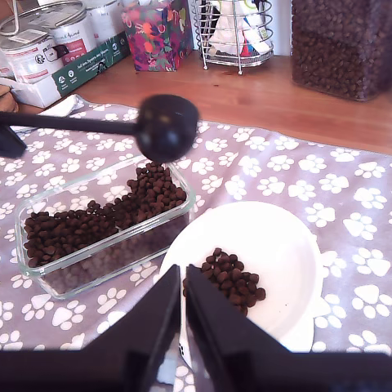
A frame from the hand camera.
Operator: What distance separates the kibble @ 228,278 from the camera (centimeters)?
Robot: 31.0
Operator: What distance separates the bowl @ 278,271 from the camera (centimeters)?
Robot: 30.0
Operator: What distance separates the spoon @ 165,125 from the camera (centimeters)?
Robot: 22.8
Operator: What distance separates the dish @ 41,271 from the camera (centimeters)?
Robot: 33.0
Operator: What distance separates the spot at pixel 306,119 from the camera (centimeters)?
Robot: 55.9
